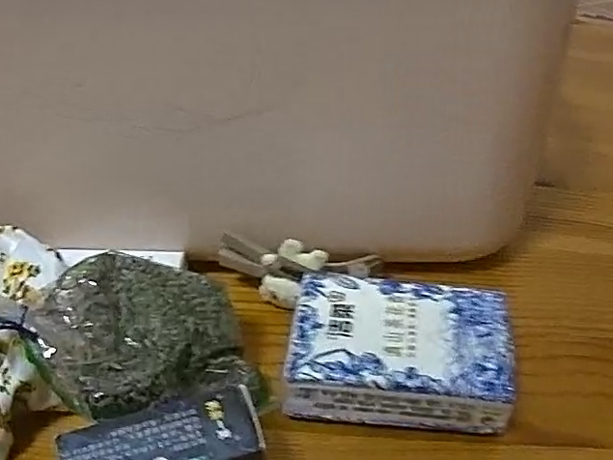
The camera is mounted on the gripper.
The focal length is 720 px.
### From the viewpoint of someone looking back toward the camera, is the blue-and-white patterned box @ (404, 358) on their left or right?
left

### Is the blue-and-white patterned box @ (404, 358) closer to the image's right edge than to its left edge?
yes

